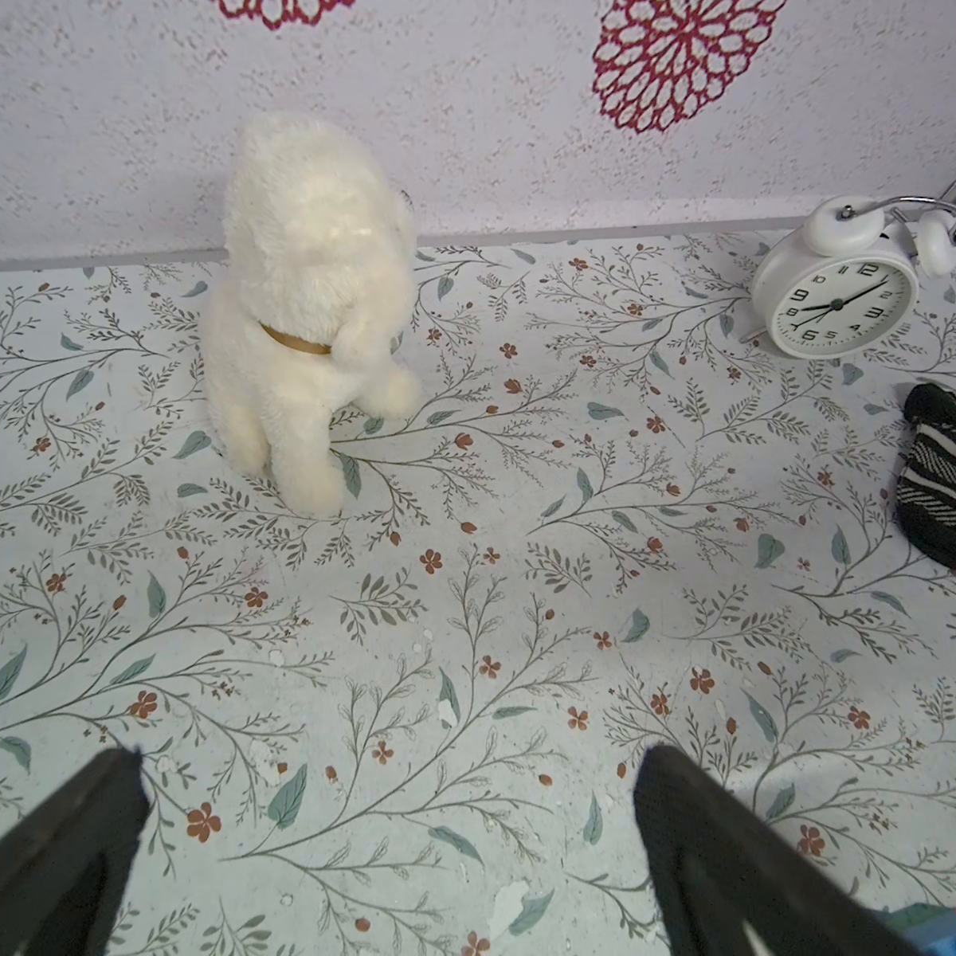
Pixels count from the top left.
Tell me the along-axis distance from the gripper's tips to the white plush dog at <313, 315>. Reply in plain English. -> The fingertips would come level with the white plush dog at <313, 315> after a forward move of 22.9 cm.
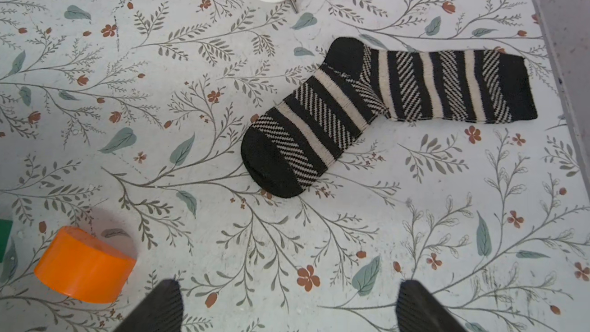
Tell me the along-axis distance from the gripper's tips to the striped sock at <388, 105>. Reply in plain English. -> The fingertips would come level with the striped sock at <388, 105> after a forward move of 22.1 cm.
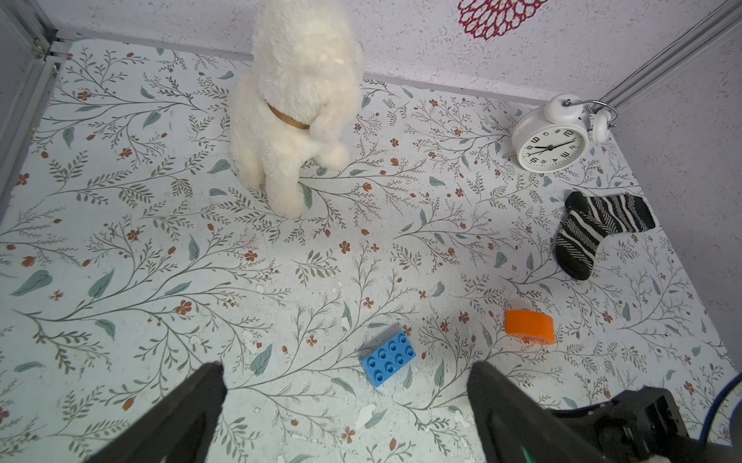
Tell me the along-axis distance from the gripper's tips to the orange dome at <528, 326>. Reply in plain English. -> The fingertips would come level with the orange dome at <528, 326> after a forward move of 20.6 cm.
